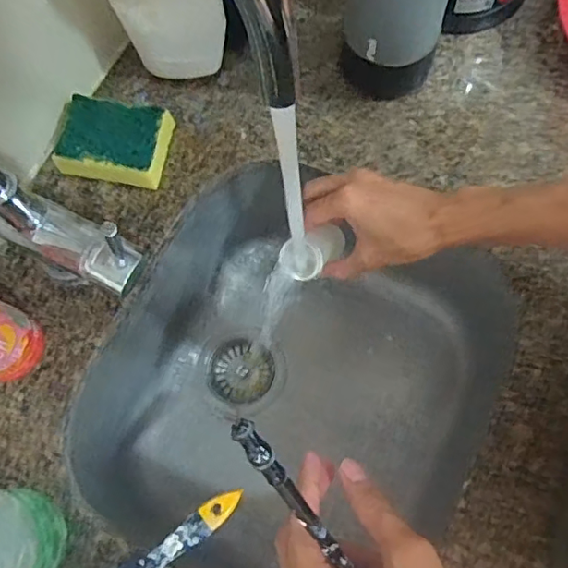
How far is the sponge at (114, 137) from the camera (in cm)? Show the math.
Edges: (59, 131), (169, 150)
Physical size: about 10.5 cm
Size in pixels = sqrt((169 - 59)^2 + (150 - 131)^2) = 112 px
Focal length: about 550 px
Depth = focal length * physical size / size in pixels = 550 * 10.5 / 112 = 51.6 cm
